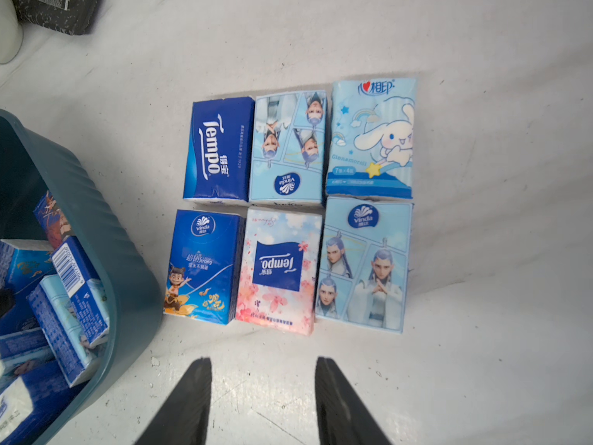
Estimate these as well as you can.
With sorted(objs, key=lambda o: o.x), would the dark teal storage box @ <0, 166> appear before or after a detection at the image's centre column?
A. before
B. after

A

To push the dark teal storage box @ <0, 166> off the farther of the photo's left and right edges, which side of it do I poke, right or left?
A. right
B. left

B

